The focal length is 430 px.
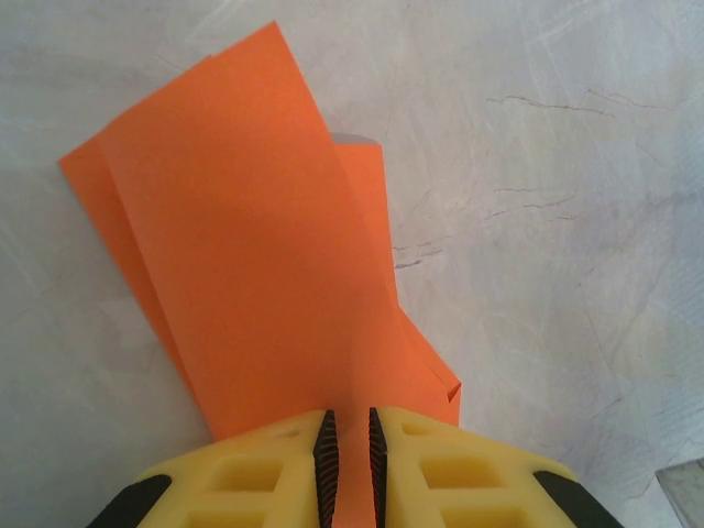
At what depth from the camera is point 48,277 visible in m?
0.065

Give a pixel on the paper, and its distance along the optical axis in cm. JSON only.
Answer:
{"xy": [264, 275], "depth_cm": 8.1}

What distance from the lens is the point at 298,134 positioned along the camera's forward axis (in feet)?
0.270

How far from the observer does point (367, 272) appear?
93mm

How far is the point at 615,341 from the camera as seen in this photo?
168 millimetres

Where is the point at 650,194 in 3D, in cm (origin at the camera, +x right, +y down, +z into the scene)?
(12.8, -3.0, 18.0)

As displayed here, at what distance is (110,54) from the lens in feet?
0.225

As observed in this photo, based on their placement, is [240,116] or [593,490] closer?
[240,116]

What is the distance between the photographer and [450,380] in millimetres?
115

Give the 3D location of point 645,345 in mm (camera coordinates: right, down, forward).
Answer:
(128, 35, 183)

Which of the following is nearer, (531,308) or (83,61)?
(83,61)

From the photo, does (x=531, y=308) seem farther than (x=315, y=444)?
Yes

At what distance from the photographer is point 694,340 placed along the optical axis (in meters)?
0.215

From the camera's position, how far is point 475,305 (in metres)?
0.120

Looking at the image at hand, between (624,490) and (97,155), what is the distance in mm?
220

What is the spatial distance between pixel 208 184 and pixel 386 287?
0.145 ft

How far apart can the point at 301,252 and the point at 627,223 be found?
0.148 meters

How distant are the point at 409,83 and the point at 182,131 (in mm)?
58
